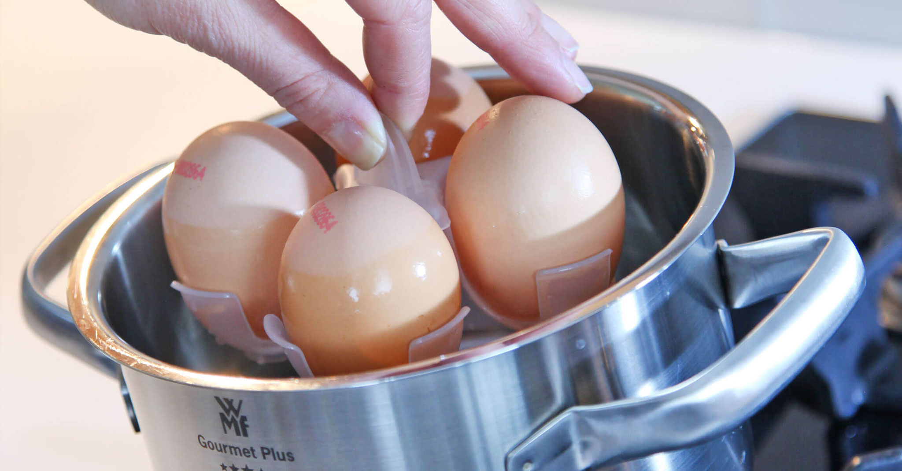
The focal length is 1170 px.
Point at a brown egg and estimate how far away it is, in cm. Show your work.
Pixel: (531, 200)
Edges: (502, 319), (556, 101)
Apparent span = √((556 - 502)² + (319 - 101)²) = 225 px
Physical span ≈ 5.7 cm
Depth = focal length × physical span / apparent span = 1170 × 5.7 / 225 = 29.6 cm
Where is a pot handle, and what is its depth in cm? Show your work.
Pixel: (730, 371)
Edges: (509, 468), (858, 254)
Apparent span = √((858 - 509)² + (468 - 254)²) = 409 px
Physical span ≈ 9.0 cm
Depth = focal length × physical span / apparent span = 1170 × 9.0 / 409 = 25.7 cm
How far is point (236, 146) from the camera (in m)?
0.32
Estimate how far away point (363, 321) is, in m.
0.28
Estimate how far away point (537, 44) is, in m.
0.32
